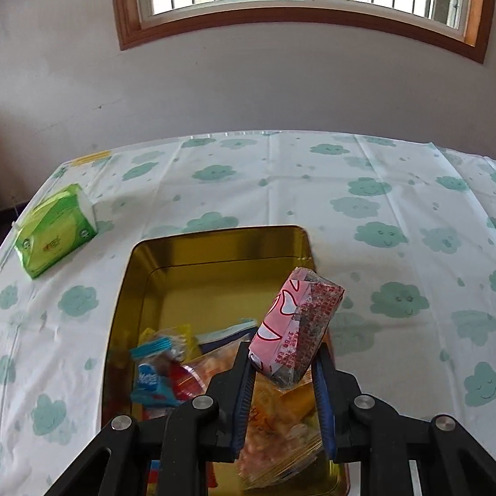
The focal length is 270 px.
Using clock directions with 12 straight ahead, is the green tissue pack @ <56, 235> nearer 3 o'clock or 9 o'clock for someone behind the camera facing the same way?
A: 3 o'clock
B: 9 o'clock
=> B: 9 o'clock
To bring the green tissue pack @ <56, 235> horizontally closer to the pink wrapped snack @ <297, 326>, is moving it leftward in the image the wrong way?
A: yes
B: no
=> A: yes
